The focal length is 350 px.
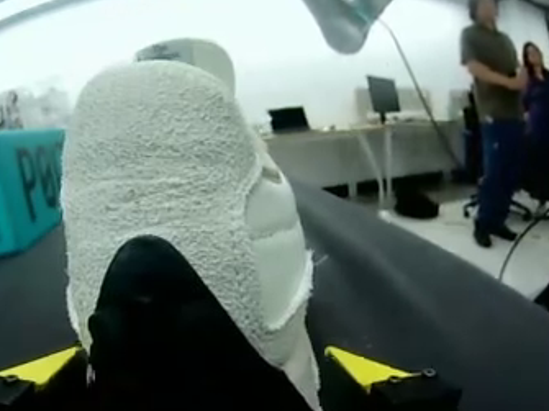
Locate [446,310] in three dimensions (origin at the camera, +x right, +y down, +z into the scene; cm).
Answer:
(9.7, 5.4, 16.7)

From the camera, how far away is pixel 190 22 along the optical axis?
292.8 centimetres

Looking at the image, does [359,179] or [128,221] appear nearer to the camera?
[128,221]

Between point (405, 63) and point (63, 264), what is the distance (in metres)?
4.01

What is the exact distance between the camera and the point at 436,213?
110.89 inches

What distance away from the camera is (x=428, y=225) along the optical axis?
8.740ft

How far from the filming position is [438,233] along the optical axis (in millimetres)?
2465

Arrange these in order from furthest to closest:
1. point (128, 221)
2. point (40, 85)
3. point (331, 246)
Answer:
point (40, 85), point (331, 246), point (128, 221)

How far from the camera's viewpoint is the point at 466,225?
2569 millimetres

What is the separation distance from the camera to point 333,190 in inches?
145.67

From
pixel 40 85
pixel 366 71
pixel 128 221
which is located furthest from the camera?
pixel 366 71

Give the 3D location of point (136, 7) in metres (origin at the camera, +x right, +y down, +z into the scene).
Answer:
(-1.216, -1.964, 2.768)

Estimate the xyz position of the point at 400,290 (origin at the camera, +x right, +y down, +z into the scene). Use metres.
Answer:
(0.077, 0.049, 0.194)

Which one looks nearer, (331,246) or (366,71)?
(331,246)

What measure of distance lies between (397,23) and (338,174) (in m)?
1.97

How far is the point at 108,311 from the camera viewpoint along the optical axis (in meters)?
0.07

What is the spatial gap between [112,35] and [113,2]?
37.4cm

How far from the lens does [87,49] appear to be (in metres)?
2.71

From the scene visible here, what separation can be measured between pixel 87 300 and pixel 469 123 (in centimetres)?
337.5

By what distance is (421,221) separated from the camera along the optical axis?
273.8 centimetres

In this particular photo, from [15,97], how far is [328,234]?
356.3cm

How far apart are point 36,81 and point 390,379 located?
3646 millimetres

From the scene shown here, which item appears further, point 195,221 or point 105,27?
point 105,27
